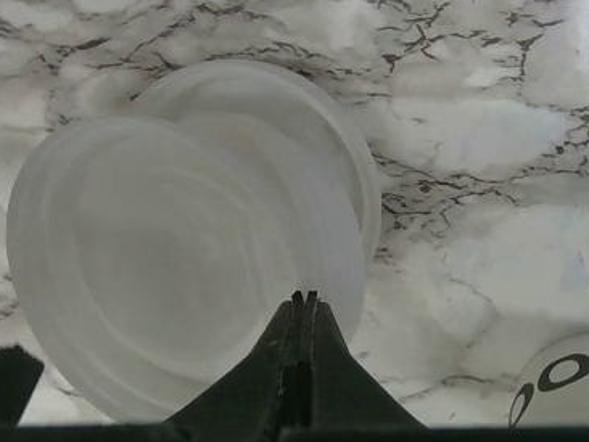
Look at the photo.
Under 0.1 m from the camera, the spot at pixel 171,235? No.
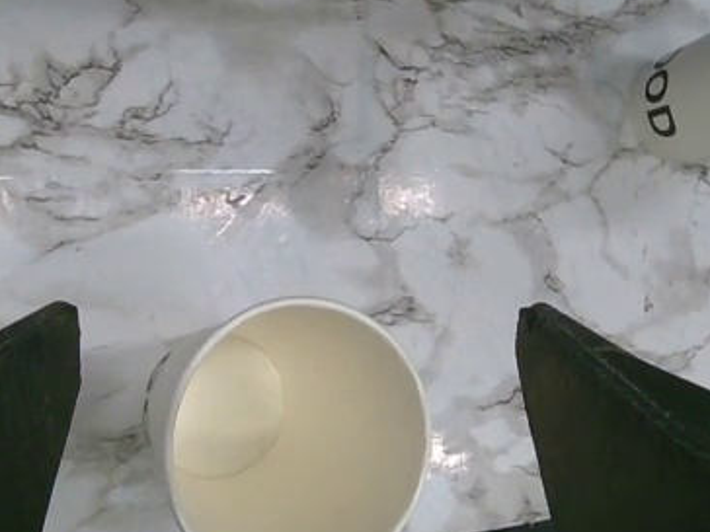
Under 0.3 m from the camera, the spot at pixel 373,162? No.
